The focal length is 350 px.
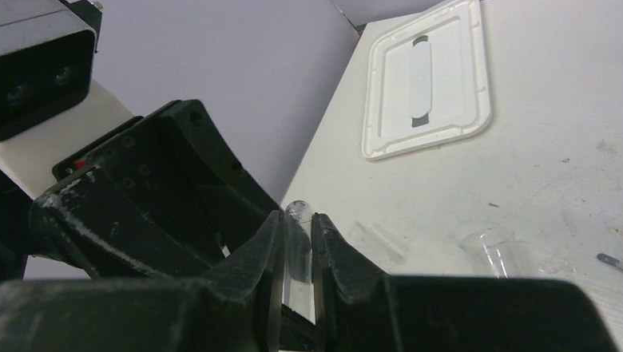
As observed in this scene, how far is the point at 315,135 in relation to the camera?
29.23 inches

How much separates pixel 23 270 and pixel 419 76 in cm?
59.4

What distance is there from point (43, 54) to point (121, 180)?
0.06 metres

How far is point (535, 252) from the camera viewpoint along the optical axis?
38.6 cm

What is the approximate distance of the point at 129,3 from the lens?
0.53m

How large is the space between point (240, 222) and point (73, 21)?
109 millimetres

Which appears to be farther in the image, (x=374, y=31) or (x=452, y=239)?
(x=374, y=31)

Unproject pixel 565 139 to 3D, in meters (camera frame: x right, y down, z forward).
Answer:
(0.304, -0.044, 0.416)

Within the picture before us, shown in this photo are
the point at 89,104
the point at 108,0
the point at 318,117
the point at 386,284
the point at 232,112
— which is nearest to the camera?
the point at 386,284

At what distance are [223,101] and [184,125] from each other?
513 mm

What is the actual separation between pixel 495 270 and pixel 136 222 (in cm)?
40.1

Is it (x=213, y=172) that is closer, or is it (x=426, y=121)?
(x=213, y=172)

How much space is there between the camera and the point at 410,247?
0.49m

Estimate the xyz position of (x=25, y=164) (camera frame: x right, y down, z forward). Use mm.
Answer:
(-124, -5, 146)

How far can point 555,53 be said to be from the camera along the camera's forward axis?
46.9cm

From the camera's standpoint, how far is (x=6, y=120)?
13.3 cm

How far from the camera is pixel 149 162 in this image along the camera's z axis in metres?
0.16

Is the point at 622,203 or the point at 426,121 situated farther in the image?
the point at 426,121

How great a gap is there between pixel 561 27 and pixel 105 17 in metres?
0.66

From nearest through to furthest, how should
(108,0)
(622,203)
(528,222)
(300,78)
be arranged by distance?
1. (622,203)
2. (528,222)
3. (108,0)
4. (300,78)

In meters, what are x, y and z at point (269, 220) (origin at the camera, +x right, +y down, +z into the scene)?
(-0.016, 0.017, 0.130)

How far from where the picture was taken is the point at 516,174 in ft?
1.43

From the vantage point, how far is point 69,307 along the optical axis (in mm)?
31
